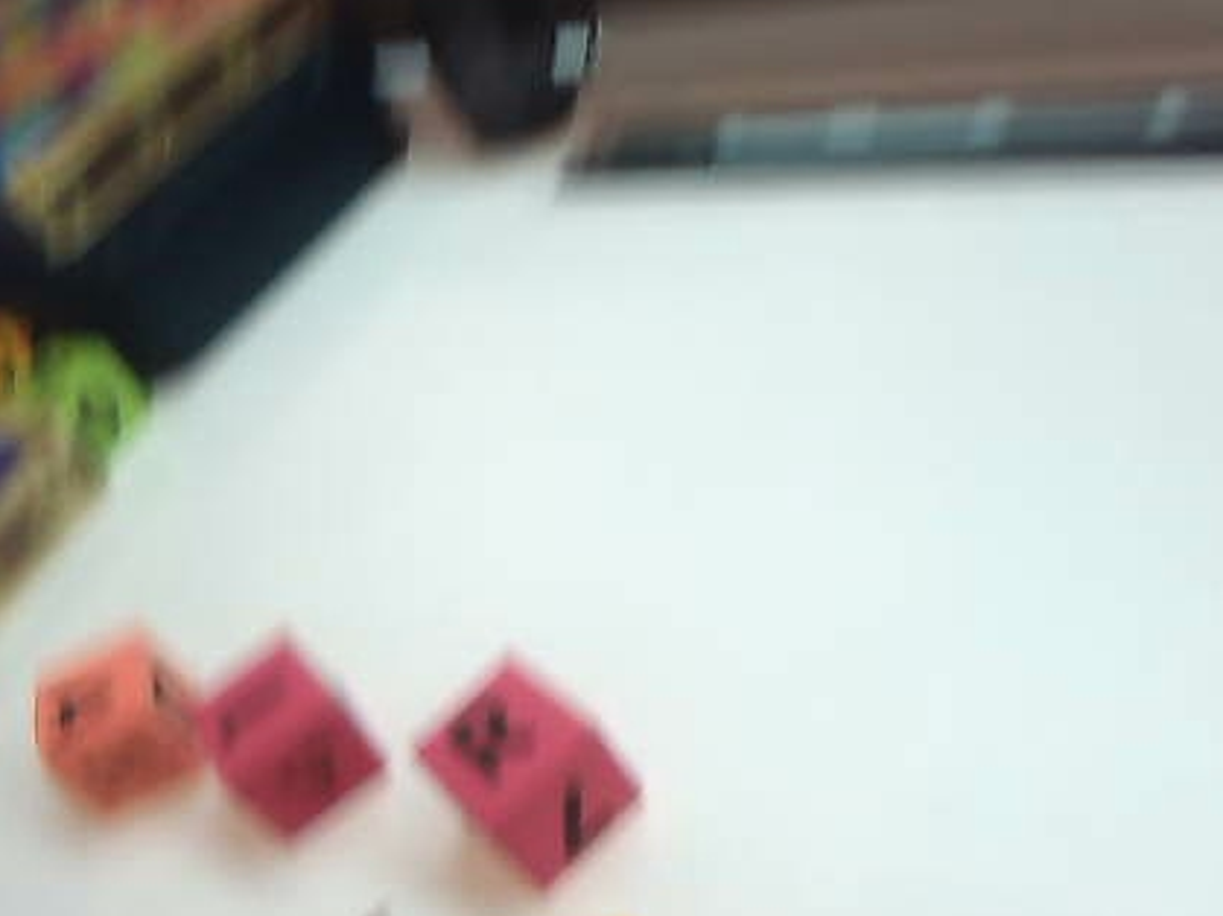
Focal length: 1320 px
Query: Set the gripper width for the pink-red block at 518,757: how wide is it?
a: 11 cm b: 6 cm c: 20 cm
Result: b
Query: How much distance separates the camera from the pink-red block at 518,757?
a: 85 cm b: 44 cm
Result: b
